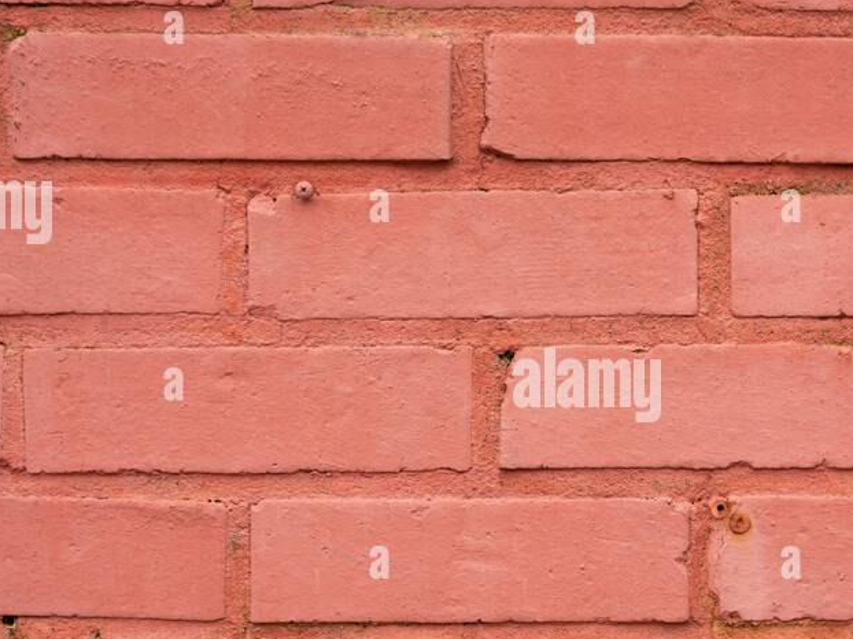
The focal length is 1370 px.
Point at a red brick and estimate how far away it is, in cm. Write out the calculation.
Location: (469, 252)
Edge pixels: (247, 262), (693, 252)
Apparent size = sqrt((693 - 247)**2 + (262 - 252)**2) = 446 px
True size ~ 20.9 cm
Depth = focal length * true size / apparent size = 1370 * 20.9 / 446 = 64.2 cm
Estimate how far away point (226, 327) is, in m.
0.65
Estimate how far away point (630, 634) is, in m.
0.66
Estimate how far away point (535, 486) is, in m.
0.65
